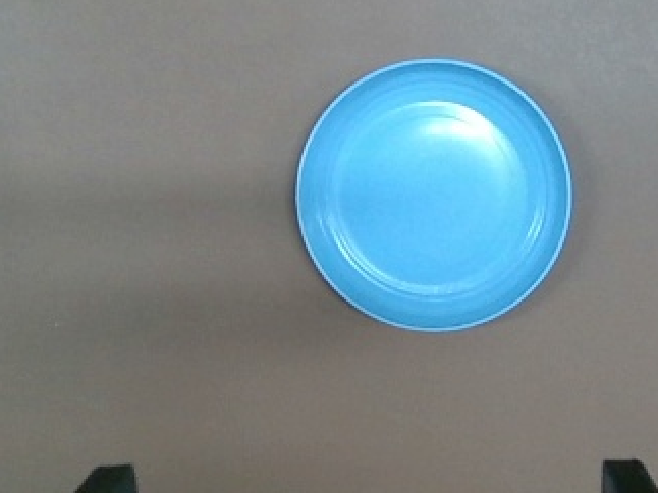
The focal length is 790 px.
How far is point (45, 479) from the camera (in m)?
0.624
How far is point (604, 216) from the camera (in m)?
0.588
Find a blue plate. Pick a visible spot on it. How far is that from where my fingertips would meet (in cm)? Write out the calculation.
Where the fingertips would meet: pixel (372, 473), depth ≈ 16.4 cm
Blue plate: pixel (434, 192), depth ≈ 58.5 cm
Ahead = object depth - fingertip depth = 58.5 - 16.4 = 42.1 cm
Right of the fingertips ≈ 1.9 cm
Down from the fingertips ≈ -5.5 cm
Distance = √(ahead² + right² + down²) = √(42.1² + 1.9² + (-5.5)²) = 42.5 cm
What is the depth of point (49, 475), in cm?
62.4
